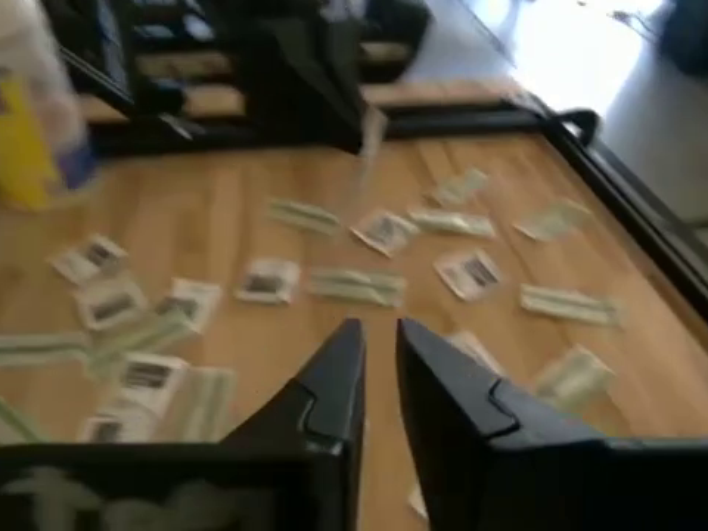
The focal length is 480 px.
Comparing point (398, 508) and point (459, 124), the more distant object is point (459, 124).
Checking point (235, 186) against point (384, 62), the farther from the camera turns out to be point (235, 186).
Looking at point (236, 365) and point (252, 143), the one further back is point (252, 143).
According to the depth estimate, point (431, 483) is 0.084 m from the camera.
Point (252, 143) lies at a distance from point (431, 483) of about 0.595 m.
